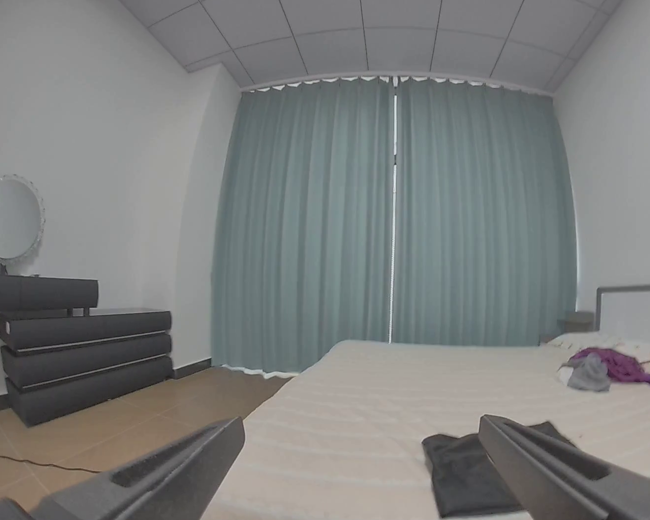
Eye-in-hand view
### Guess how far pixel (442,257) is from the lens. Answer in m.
1.91

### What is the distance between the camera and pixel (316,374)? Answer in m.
0.91

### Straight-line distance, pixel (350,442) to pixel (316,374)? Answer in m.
0.49

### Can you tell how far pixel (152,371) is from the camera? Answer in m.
1.62

